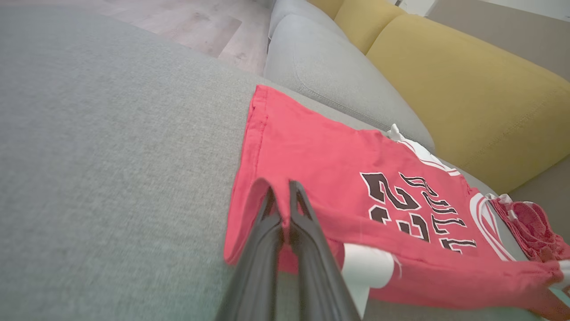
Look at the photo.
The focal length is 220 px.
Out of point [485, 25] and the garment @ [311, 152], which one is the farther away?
point [485, 25]
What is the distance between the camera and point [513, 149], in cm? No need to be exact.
60
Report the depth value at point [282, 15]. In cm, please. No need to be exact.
146
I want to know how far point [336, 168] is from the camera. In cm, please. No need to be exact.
25
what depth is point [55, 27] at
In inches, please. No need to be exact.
9
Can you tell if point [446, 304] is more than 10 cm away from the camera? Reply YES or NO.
YES.
